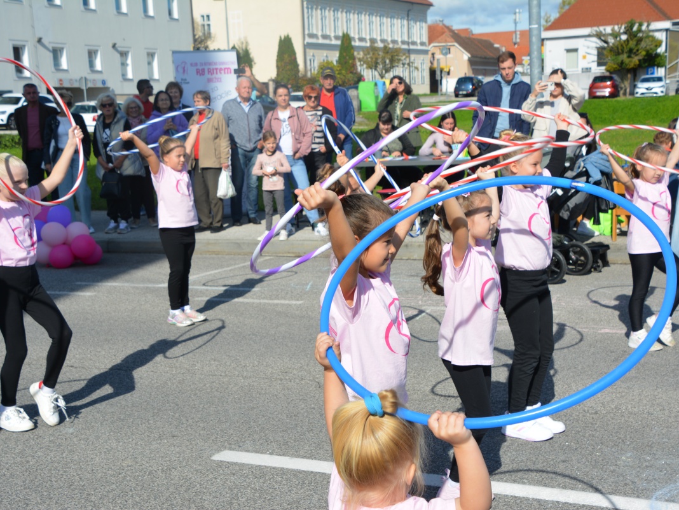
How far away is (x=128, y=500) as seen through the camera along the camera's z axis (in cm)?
421

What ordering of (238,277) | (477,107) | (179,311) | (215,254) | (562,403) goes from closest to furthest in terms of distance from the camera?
(562,403), (477,107), (179,311), (238,277), (215,254)

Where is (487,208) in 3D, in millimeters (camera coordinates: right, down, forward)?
(810, -253, 4116)

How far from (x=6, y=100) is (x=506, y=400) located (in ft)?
121

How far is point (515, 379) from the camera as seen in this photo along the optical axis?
470 cm

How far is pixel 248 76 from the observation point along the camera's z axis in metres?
14.1

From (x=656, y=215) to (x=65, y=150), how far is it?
4847 millimetres

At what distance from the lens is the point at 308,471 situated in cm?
445

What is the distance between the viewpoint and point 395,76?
12842 mm

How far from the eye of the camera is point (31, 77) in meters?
46.4

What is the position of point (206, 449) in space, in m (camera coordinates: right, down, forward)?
(-0.84, 1.23, 4.82)

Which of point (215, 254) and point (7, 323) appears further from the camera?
point (215, 254)

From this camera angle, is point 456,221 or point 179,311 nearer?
point 456,221

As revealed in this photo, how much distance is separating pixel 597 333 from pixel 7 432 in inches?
195

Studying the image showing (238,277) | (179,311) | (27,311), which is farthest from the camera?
(238,277)

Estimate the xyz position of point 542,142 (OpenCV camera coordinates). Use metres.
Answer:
(1.24, -0.69, 4.61)

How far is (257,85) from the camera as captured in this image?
2096 cm

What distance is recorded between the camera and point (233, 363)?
21.4ft

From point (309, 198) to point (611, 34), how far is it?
1958 inches

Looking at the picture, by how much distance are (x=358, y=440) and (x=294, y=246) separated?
9.29 meters

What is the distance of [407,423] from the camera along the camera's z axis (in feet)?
8.13

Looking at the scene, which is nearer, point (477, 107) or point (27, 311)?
point (477, 107)

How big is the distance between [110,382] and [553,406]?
4428 mm
